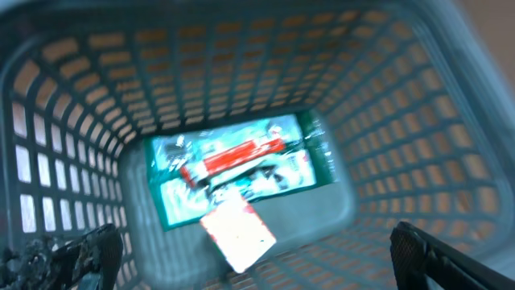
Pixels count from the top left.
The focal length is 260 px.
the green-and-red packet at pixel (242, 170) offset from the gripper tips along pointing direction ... 0.274 m
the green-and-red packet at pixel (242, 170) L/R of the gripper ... Left
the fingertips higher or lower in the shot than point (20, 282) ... Higher
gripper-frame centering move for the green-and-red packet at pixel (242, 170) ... 0.024 m left / 0.139 m down
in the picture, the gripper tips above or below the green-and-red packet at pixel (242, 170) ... Below
